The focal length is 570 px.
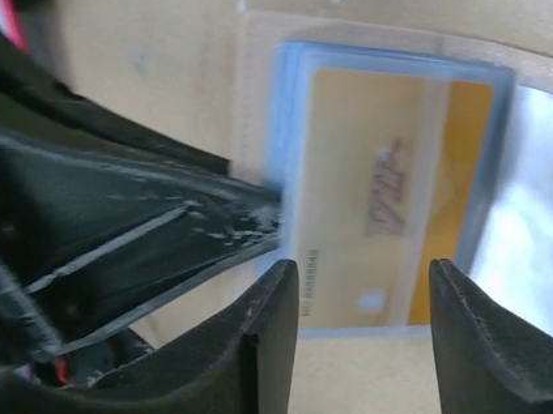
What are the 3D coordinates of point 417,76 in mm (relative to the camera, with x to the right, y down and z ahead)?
(40, -37, 157)

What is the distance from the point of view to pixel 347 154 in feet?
0.533

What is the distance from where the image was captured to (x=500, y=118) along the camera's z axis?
169 millimetres

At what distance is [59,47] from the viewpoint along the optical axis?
1.195ft

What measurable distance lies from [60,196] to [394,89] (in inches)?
3.86

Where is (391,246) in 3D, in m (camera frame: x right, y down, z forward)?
(0.037, 0.012, 0.178)

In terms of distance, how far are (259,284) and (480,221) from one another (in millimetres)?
94

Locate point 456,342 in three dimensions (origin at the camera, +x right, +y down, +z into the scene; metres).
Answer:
(0.031, 0.023, 0.093)

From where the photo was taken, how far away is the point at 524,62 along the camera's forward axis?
0.543 feet

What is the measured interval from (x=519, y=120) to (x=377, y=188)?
0.051 m

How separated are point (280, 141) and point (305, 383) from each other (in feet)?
0.510

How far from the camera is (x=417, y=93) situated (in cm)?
15.9

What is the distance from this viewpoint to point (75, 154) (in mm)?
159

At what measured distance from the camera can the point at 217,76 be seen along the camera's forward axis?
0.270 m

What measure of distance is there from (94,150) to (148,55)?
0.155m

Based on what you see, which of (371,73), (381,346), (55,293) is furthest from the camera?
(381,346)

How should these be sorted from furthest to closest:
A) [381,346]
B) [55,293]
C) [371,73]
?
[381,346] > [55,293] > [371,73]

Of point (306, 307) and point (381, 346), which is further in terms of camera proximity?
point (381, 346)

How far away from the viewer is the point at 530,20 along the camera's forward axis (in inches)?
6.35

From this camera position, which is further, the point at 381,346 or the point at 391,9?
the point at 381,346

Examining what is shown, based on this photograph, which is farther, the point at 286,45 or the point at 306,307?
the point at 306,307

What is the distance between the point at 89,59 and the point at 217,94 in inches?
4.34

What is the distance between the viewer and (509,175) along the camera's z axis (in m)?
0.176
